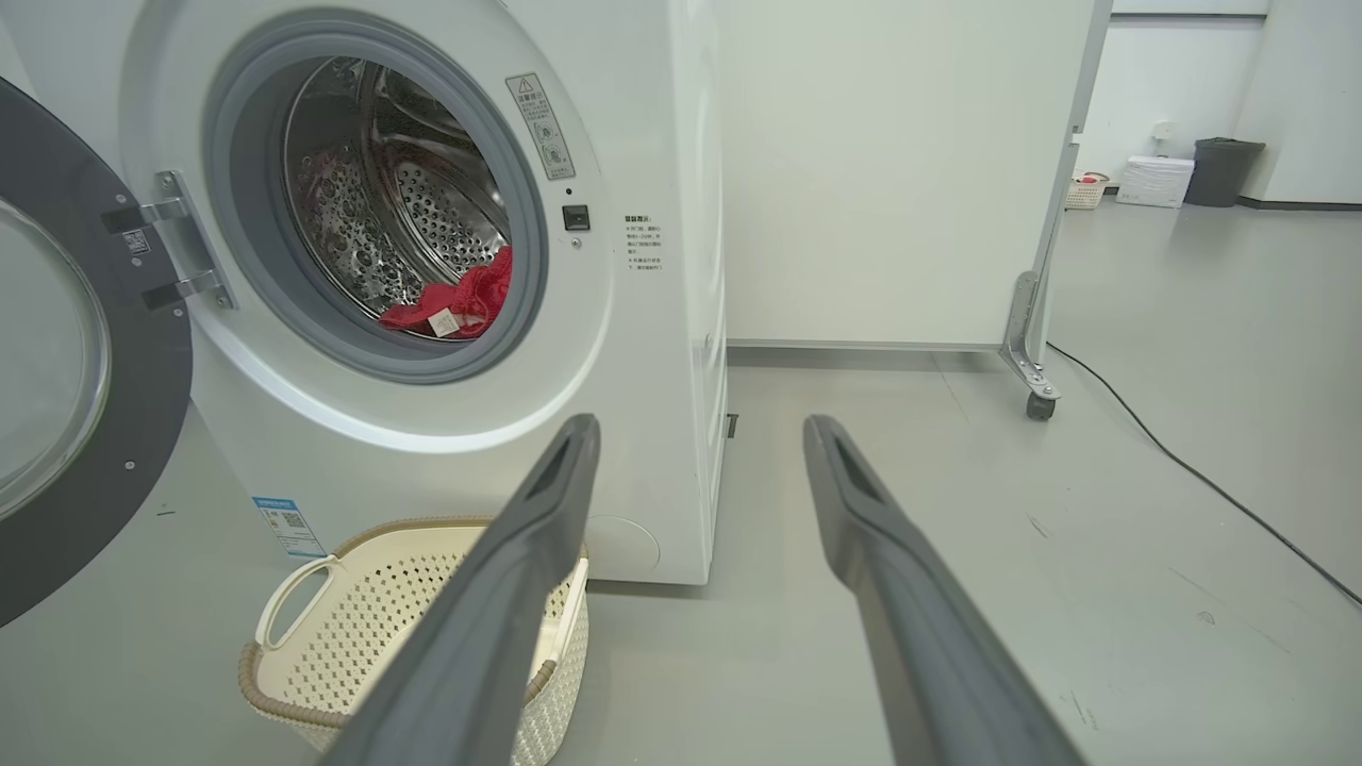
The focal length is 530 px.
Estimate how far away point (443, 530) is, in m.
0.57
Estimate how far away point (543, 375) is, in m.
0.50
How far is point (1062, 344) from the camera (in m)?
1.15
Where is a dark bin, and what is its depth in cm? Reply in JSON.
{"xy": [1223, 171], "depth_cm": 214.7}
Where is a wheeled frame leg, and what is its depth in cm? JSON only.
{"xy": [1031, 373], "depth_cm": 94.8}
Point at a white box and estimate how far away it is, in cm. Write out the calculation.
Position in the image: (1155, 181)
Edge pixels: (1123, 177), (1188, 184)
Size in the image = sqrt((1188 - 1123)^2 + (184 - 177)^2) = 65 px
Physical size ≈ 27.2 cm
Depth = focal length * physical size / size in the image = 530 * 27.2 / 65 = 221.8 cm
